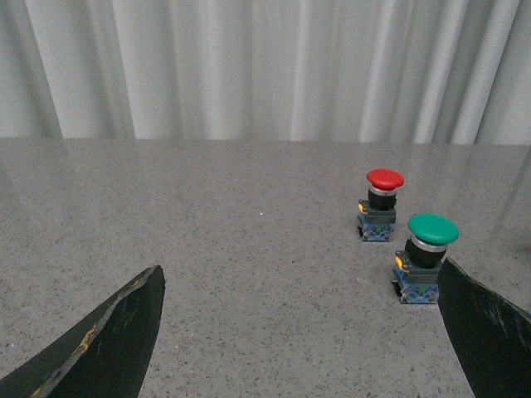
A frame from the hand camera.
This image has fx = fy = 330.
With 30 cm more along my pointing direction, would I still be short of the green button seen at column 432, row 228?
nope

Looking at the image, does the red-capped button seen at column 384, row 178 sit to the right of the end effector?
yep

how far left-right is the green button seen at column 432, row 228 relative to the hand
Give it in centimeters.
Probably 12.4 cm to the right.

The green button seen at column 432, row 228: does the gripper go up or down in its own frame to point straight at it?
To aim directly at the green button seen at column 432, row 228, the end effector must shift, in its own frame, down.

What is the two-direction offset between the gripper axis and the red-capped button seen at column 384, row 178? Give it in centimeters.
Go 11.5 cm to the right and 7.9 cm down.

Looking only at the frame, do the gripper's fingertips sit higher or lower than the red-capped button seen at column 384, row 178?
In the frame, the gripper's fingertips appear lower than the red-capped button seen at column 384, row 178.

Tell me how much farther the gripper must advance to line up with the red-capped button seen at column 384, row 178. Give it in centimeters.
About 23.2 cm, forward only.

